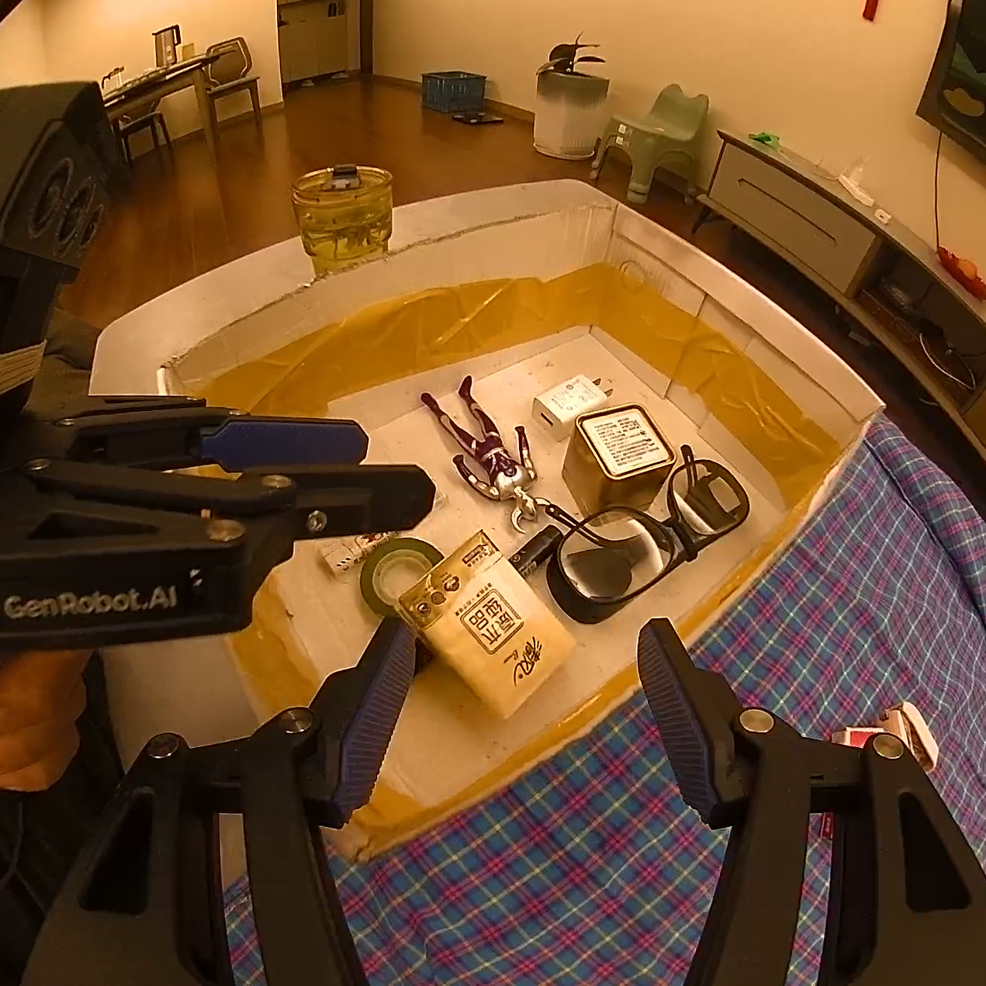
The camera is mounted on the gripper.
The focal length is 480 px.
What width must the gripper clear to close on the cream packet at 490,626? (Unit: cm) 5.3cm.
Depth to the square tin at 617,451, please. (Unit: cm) 25.6cm.
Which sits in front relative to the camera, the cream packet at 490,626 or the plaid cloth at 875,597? The cream packet.
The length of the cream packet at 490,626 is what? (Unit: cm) 7.4cm.
